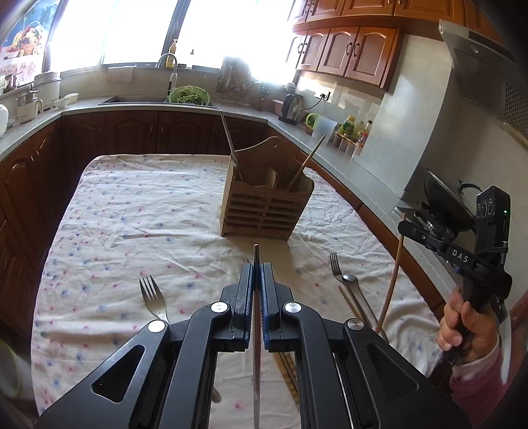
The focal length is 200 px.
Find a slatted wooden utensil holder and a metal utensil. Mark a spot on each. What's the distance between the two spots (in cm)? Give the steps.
Slatted wooden utensil holder: pixel (259, 209), depth ≈ 35.6 cm
Metal utensil: pixel (152, 297), depth ≈ 24.0 cm
Difference across the image ≈ 19.3 cm
Depth difference = 35.6 - 24.0 = 11.6 cm
Distance = √(difference across the image² + depth difference²) = √(19.3² + 11.6²) = 22.5 cm
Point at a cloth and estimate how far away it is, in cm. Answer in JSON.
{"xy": [140, 215], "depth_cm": 35.5}
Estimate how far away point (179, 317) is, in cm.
23.2
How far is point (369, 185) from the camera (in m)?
0.742
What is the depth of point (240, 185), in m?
0.318
